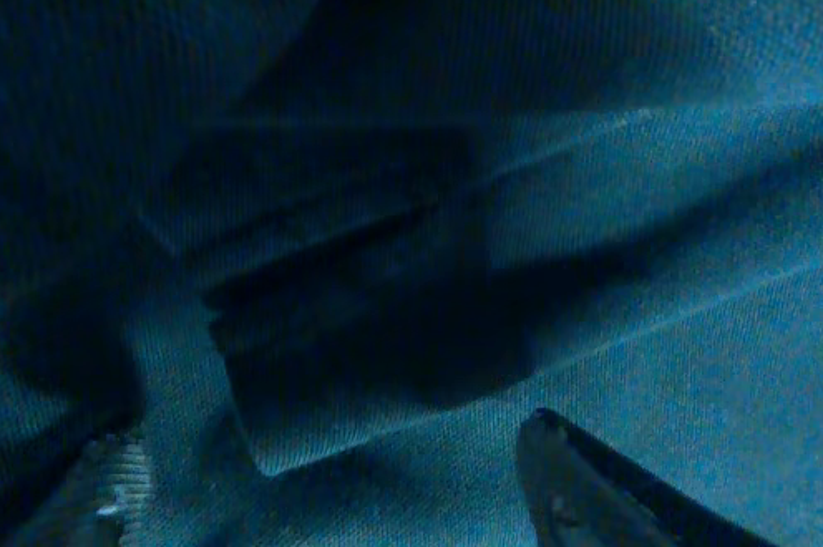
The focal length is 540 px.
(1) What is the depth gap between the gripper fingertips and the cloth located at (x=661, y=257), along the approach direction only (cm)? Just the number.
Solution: 2.1
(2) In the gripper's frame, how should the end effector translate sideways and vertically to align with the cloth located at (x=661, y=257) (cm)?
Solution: right 6.3 and up 2.6
